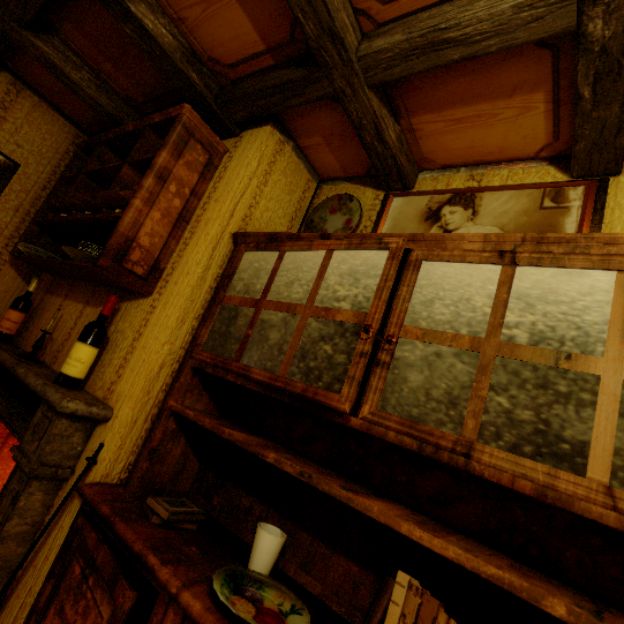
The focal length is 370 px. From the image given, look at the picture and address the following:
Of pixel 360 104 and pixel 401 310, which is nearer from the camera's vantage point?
pixel 401 310

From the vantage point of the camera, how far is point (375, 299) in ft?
3.96

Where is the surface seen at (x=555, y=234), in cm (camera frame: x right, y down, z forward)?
(66, -21, 106)

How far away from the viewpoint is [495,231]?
1670 mm

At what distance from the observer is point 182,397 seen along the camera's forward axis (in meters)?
1.63

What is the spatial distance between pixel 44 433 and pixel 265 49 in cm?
191

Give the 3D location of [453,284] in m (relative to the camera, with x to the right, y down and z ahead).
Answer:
(0.44, -0.09, 1.18)

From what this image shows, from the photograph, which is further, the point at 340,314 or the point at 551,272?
the point at 340,314

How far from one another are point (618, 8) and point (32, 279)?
312cm

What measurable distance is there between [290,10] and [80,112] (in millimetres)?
2022

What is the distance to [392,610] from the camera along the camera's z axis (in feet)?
3.47

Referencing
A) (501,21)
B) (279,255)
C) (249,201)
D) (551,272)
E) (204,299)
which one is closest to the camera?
(551,272)

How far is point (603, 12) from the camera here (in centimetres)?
106

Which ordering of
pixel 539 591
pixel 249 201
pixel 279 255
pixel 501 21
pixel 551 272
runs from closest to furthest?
pixel 539 591 → pixel 551 272 → pixel 501 21 → pixel 279 255 → pixel 249 201

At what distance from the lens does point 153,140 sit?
2.08 m

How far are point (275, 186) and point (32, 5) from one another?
1429mm

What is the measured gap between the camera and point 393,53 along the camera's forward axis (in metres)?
1.36

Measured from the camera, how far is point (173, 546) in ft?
4.01

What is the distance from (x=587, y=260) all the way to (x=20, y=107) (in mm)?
3406

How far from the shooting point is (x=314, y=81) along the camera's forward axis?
1.57 m

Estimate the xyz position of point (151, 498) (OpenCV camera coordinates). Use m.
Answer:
(-0.61, 0.71, 1.38)

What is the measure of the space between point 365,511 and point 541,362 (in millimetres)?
602
